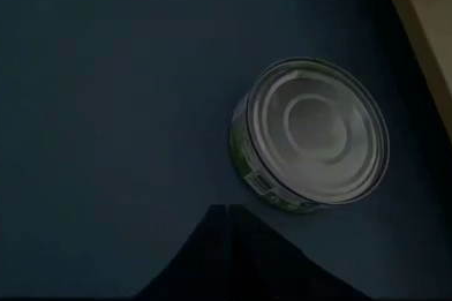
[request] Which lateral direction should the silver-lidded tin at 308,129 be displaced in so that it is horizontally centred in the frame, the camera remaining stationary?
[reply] Left
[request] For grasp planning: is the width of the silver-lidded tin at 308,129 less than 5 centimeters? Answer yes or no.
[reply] No
